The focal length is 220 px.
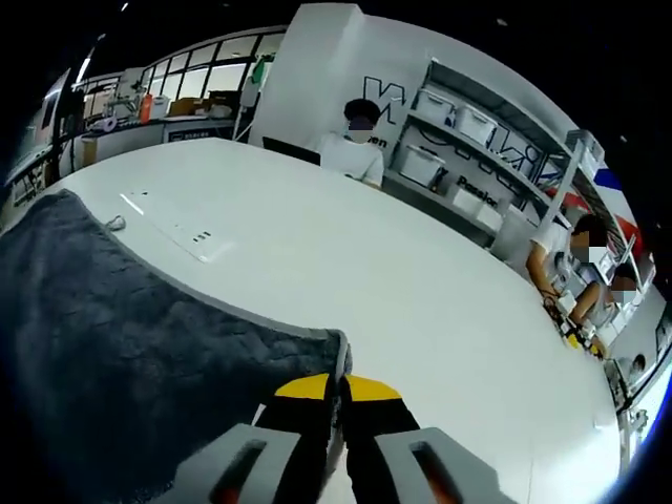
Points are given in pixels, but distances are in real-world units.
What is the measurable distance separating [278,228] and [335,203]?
19.9 centimetres

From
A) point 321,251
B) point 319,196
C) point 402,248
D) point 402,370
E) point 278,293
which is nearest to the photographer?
point 402,370

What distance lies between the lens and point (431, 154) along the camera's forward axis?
1.478 meters

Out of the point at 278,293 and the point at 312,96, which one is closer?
the point at 278,293

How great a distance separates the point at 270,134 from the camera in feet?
6.894

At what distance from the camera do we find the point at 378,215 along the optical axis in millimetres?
495

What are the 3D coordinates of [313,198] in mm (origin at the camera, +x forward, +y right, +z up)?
(448, -52, 148)

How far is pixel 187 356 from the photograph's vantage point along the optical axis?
12.1cm

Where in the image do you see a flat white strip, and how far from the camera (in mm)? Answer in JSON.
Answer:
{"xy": [179, 226], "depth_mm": 239}

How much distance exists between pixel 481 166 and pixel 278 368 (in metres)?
2.393

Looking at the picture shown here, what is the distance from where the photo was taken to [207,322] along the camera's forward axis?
13.2cm

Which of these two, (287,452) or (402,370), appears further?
(402,370)

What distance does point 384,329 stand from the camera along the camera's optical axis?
22.1 cm

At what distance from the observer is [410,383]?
0.572ft

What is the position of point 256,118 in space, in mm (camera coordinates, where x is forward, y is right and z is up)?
(2021, -953, 1772)

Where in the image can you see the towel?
[137,368]

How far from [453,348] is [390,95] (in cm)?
235.1

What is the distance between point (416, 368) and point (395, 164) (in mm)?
1885

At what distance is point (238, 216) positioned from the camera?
303 millimetres
